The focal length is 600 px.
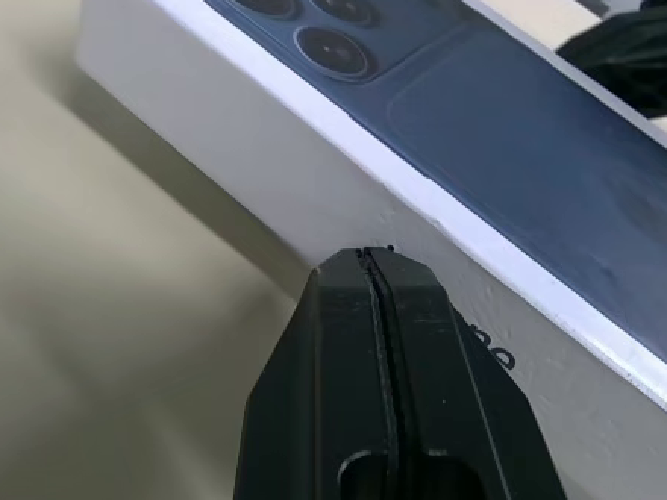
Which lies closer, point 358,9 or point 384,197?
point 384,197

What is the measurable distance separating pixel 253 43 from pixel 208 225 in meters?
0.047

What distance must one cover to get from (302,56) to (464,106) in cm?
3.7

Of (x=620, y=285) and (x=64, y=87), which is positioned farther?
(x=64, y=87)

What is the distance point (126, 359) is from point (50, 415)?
1.6cm

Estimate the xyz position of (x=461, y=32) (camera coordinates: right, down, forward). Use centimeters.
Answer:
(3.2, -5.5, 15.0)

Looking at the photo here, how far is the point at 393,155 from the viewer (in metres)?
0.101

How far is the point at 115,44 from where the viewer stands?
113 mm

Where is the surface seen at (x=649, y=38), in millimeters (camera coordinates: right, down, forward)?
(89, -60, 167)

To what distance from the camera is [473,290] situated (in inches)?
3.78

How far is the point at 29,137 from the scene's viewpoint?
0.132m

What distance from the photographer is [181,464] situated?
100mm

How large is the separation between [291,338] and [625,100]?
0.146 m

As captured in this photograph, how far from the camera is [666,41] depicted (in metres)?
0.166

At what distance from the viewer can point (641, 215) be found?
0.128m

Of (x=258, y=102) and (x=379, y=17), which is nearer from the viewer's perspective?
(x=258, y=102)

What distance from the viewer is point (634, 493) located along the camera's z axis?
0.104 meters

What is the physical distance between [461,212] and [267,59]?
0.142ft

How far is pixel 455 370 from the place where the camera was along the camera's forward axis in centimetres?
6.6

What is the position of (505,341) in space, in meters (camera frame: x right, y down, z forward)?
(0.028, 0.015, 0.098)
